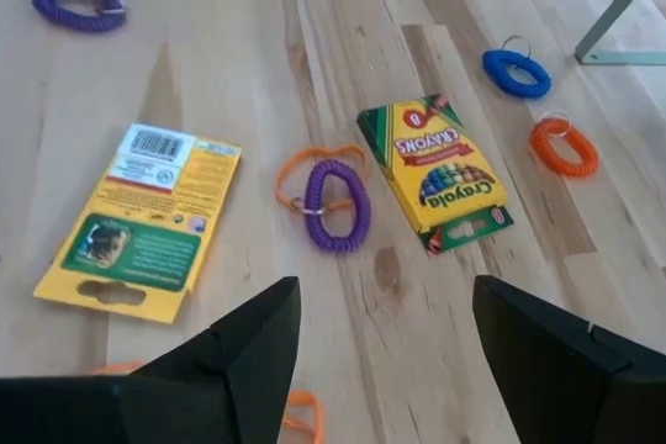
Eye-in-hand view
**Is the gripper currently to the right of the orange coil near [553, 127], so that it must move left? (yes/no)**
no

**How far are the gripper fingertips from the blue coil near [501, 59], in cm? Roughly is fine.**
30 centimeters, roughly.

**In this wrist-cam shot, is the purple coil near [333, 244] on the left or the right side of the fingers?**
The answer is left.

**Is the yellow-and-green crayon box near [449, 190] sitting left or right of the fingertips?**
Hmm, right.

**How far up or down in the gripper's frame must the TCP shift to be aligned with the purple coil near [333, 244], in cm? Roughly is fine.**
You'd move 4 centimeters down.

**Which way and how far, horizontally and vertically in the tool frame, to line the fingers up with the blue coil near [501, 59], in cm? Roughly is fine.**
It's 11 centimeters right and 6 centimeters up.

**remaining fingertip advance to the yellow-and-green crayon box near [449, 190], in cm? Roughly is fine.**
16 centimeters or so.

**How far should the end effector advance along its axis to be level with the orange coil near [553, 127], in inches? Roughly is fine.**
Roughly 9 inches ahead of the tips.

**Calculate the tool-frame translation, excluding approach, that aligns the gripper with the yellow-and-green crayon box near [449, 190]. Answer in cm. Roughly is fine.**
You'd move 5 centimeters right and 2 centimeters down.

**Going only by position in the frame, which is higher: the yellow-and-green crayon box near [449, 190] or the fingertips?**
The yellow-and-green crayon box near [449, 190] is higher in the frame.

